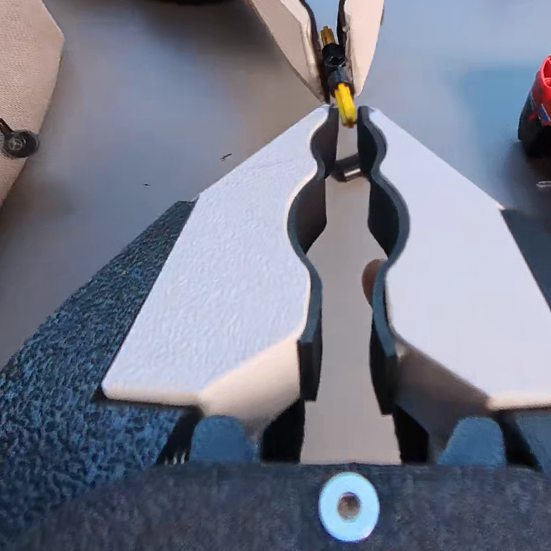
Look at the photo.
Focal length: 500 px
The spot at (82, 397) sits 73 mm from the camera.
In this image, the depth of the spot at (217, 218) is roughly 94 mm.
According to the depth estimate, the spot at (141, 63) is 275 mm from the camera.
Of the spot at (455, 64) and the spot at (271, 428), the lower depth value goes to the spot at (271, 428).
